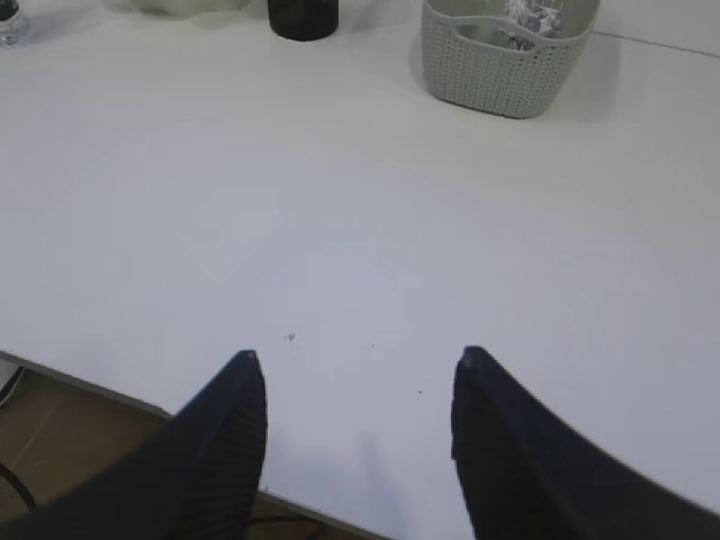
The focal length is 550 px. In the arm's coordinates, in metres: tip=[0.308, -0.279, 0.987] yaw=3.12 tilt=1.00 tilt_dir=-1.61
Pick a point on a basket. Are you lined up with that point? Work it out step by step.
Basket: pixel (501, 66)
Spot straight below the gripper: (335, 514)
Error right in the picture ≈ 0.142 m
Error up in the picture ≈ 0.358 m
Picture right, in the arm's axes = (cos(yaw), sin(yaw)) = (cos(3.12), sin(3.12)) = (-1.000, 0.022)
Picture up, in the arm's axes = (-sin(yaw), cos(yaw)) = (-0.022, -1.000)
Move = error right × picture right + error up × picture up = 0.142 × (-1.000, 0.022) + 0.358 × (-0.022, -1.000) = (-0.150, -0.355) m
Target = tip + move = (0.308, -0.279) + (-0.150, -0.355) = (0.158, -0.634) m
Length of the move = √((-0.150)² + (-0.355)²) = 0.385 m
Lined up (within 0.02 m)? 0.385 ≥ 0.02, so no
